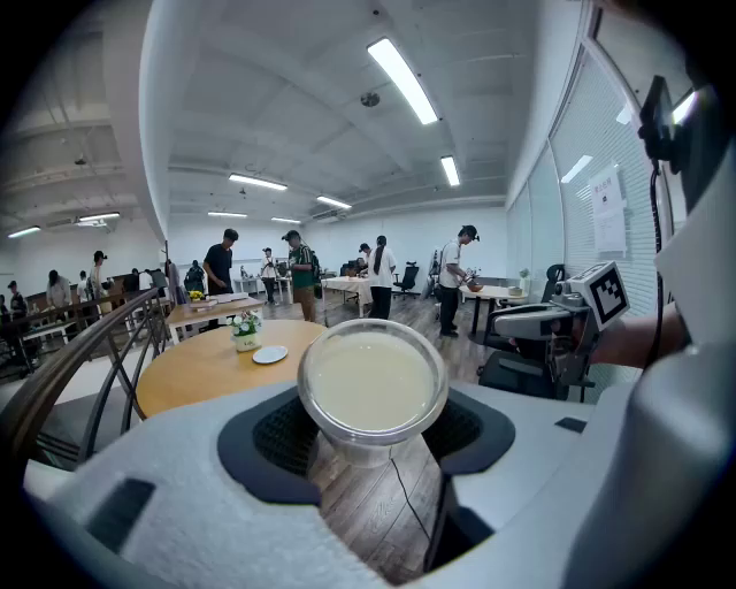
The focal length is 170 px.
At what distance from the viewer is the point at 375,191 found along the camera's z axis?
494.5 cm

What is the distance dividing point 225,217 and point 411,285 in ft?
21.828

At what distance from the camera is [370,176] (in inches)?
172.30

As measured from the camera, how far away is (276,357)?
67.7 centimetres

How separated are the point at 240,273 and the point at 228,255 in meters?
3.820

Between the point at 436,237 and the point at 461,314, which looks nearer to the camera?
the point at 461,314

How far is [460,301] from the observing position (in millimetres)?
4271

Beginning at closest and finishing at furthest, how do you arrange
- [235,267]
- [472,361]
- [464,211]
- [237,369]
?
[237,369], [472,361], [464,211], [235,267]

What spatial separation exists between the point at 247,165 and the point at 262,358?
448.7 cm

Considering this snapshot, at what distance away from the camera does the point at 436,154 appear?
3.229m

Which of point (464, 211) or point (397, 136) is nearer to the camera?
point (397, 136)

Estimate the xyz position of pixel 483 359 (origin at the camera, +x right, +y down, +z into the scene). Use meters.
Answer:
(1.365, 0.802, 1.779)

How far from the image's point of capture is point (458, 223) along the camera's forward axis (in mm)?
4371

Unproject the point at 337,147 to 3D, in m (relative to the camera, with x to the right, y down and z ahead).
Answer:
(-0.657, -3.045, 3.017)

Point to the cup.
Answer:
(372, 385)

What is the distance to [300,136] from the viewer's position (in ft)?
8.156

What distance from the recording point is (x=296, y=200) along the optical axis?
5382 mm

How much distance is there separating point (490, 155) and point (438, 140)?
3.973ft
